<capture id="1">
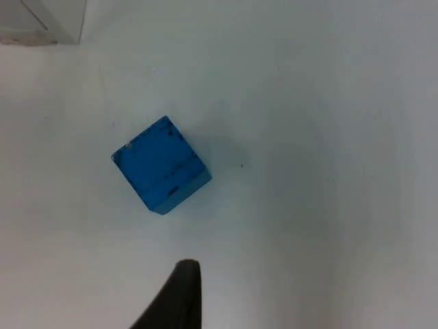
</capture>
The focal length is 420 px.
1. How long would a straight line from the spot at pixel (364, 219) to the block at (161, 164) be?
6.3 inches
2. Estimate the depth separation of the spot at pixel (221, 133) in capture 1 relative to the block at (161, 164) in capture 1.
2.0 inches
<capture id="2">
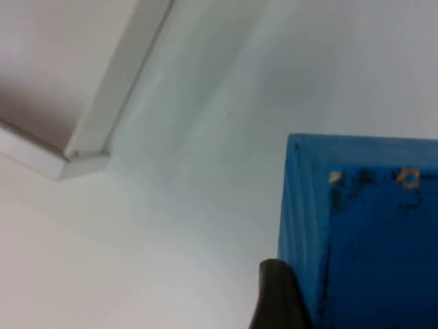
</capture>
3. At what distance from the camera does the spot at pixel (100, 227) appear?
11.1 inches
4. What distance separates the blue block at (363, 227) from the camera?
3.2 inches
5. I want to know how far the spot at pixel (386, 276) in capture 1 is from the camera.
12.2 inches
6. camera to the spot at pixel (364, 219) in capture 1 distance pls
12.6 inches
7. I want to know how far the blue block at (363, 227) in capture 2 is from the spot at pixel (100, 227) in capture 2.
9.0 inches
